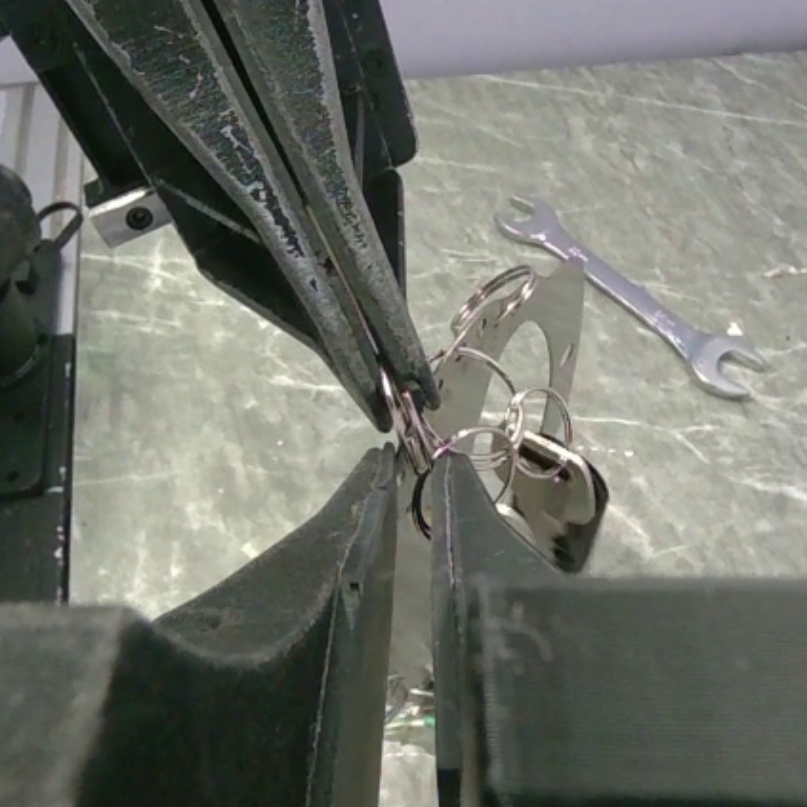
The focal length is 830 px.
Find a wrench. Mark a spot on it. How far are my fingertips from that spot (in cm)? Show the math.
Where the fingertips would meet: at (419, 472), depth ≈ 14.9 cm
Wrench: at (529, 224), depth ≈ 61.9 cm
Ahead = object depth − fingertip depth = 61.9 − 14.9 = 47.0 cm
Right of the fingertips ≈ 6.4 cm
Down from the fingertips ≈ -12.6 cm
Total distance = √(ahead² + right² + down²) = √(47.0² + 6.4² + (-12.6)²) = 49.1 cm
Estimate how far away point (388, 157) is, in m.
0.20
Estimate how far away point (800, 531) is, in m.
0.48
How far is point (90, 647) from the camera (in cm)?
3.2
